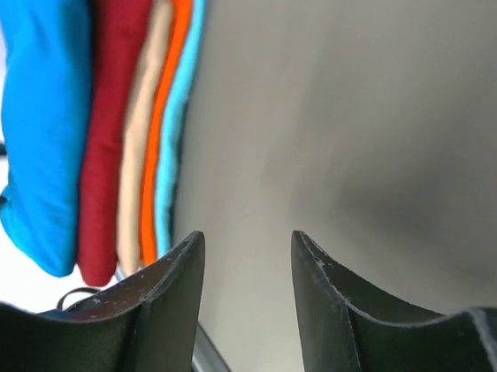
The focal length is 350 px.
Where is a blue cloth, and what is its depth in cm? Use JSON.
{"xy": [42, 13], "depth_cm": 17.2}
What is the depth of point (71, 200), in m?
0.240
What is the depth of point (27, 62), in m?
0.189
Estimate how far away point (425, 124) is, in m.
0.121
